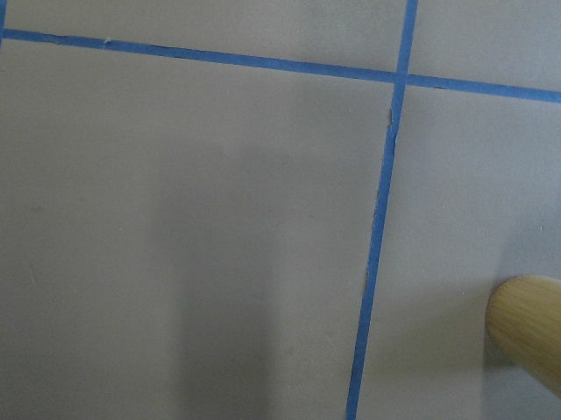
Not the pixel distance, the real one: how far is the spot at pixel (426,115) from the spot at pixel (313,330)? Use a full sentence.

The estimated distance from the spot at pixel (313,330) to the spot at pixel (426,115) is 8.8 inches.

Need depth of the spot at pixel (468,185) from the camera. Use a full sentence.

The spot at pixel (468,185) has a depth from the camera of 14.5 inches.

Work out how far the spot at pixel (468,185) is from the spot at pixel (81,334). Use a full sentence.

In the real scene, the spot at pixel (468,185) and the spot at pixel (81,334) are separated by 15.4 inches, point to point.

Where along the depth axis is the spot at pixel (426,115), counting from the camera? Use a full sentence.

The distance between the lens and the spot at pixel (426,115) is 14.6 inches.

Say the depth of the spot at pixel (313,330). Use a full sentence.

The spot at pixel (313,330) sits 14.9 inches from the camera.

